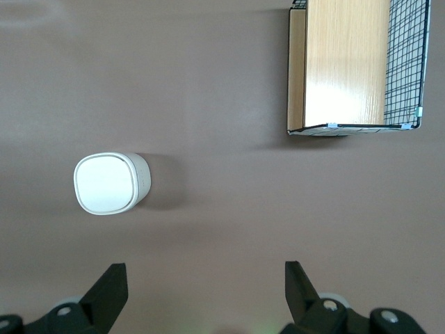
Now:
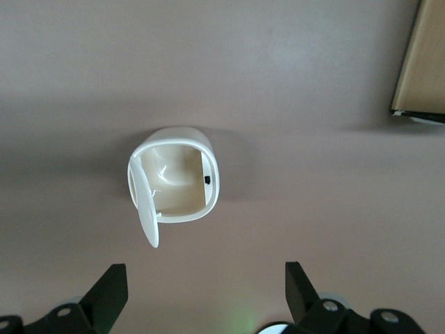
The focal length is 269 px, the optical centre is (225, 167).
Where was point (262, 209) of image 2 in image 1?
[196, 219]
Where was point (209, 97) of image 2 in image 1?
[146, 131]
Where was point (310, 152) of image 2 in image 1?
[228, 168]
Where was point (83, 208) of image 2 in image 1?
[55, 221]
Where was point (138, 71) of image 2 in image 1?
[96, 116]
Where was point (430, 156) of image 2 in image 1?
[332, 167]
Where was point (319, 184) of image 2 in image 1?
[241, 195]
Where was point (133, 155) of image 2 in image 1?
[77, 164]
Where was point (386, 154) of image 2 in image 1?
[293, 167]
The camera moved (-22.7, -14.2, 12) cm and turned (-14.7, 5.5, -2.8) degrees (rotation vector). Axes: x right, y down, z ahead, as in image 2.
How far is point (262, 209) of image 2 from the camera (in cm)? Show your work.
Same point in image 1: (196, 219)
Lens distortion: small
Corrected for the turn = (196, 219) rotated by (14.7, -5.5, 2.8) degrees = (169, 147)
Parallax in x = 169 − 262 = -93 px
Pixels from centre = 169 − 225 = -56 px
Depth = (focal length × move right − pixels from centre × move ahead) ÷ parallax = (269 × (-22.7) − (-56) × 12) ÷ (-93) = (-6106.3 − (-672)) ÷ (-93) = -5434.3 ÷ (-93) = 58.4 cm
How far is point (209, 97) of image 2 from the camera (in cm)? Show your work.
Same point in image 1: (146, 131)
Lens distortion: small
Corrected for the turn = (146, 131) rotated by (14.7, -5.5, 2.8) degrees = (114, 49)
Parallax in x = 114 − 209 = -95 px
Pixels from centre = 114 − 225 = -111 px
Depth = (focal length × move right − pixels from centre × move ahead) ÷ parallax = (269 × (-22.7) − (-111) × 12) ÷ (-95) = (-6106.3 − (-1332)) ÷ (-95) = -4774.3 ÷ (-95) = 50.3 cm
